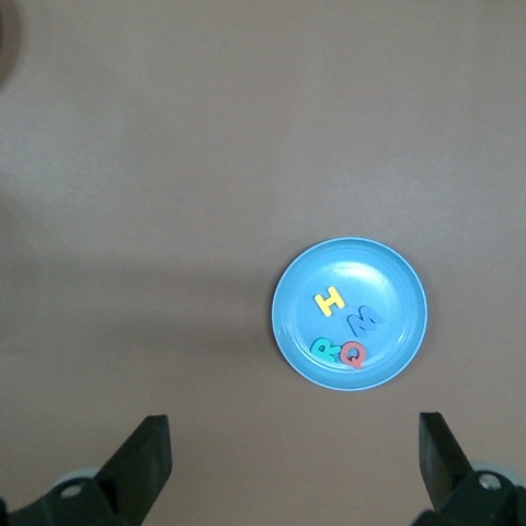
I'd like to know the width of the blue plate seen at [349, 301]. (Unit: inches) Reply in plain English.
I'd say 7.8 in.
